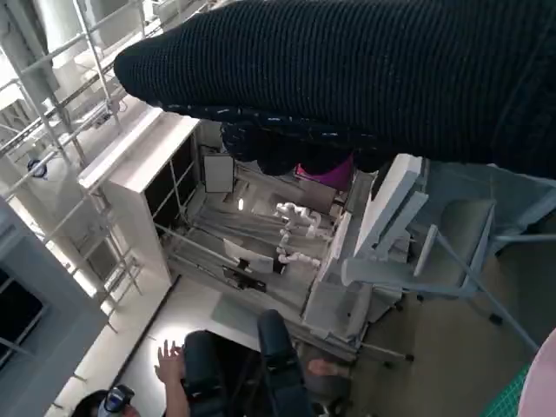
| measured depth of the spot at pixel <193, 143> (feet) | 15 |
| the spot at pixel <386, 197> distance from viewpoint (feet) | 5 |
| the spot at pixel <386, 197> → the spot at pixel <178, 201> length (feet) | 12 |
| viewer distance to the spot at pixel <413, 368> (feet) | 8 |
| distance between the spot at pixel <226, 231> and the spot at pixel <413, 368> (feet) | 9 |
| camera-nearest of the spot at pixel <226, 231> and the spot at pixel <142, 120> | spot at pixel <142, 120> |
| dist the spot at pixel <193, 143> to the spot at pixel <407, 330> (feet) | 11 |
